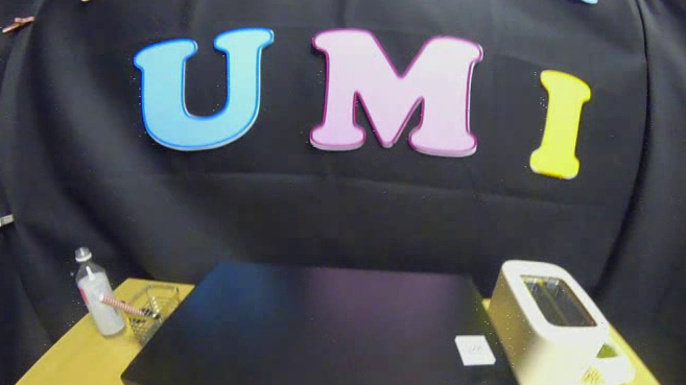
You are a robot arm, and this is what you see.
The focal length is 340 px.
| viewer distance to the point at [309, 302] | 311 millimeters |
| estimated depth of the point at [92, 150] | 666 millimeters |
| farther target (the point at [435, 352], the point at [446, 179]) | the point at [446, 179] |
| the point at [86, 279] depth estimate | 444 millimeters |
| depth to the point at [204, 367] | 210 millimeters |
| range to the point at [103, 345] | 444 millimeters |
